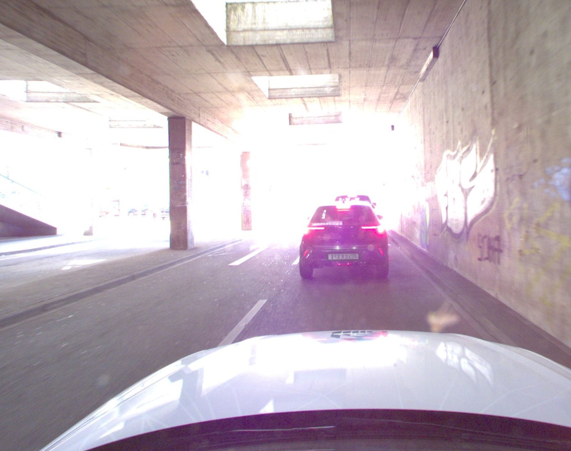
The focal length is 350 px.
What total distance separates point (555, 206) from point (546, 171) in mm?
384

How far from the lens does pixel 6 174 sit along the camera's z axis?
2008 cm

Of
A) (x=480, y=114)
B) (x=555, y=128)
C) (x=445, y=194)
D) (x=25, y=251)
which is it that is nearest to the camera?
(x=555, y=128)

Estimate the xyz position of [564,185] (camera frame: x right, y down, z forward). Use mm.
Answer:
(2690, -368, 2849)

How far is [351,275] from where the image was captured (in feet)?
21.1

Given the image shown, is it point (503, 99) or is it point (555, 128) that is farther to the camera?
point (503, 99)

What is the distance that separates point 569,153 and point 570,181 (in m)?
0.27

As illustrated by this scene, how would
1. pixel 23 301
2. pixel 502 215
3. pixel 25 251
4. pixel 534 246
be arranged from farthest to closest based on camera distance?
pixel 25 251 > pixel 23 301 > pixel 502 215 > pixel 534 246

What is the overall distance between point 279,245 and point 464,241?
764cm

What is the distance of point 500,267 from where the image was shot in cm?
436

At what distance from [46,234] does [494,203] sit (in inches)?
856

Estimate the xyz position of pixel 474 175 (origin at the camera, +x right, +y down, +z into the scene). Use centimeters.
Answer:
(313, -80, 515)

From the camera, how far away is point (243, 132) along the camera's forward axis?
16052 millimetres

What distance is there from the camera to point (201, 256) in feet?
34.8

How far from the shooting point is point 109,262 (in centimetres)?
1061

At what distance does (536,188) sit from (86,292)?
22.9 feet

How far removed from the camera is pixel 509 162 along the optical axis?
390 centimetres

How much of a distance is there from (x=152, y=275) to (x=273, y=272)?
2.57 meters

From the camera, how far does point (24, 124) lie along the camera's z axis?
634 inches

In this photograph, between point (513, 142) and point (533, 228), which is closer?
point (533, 228)

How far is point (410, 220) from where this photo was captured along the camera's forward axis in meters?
11.4

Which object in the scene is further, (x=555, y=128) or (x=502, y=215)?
(x=502, y=215)

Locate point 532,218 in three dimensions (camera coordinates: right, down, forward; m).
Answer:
(2.82, -0.06, 3.47)
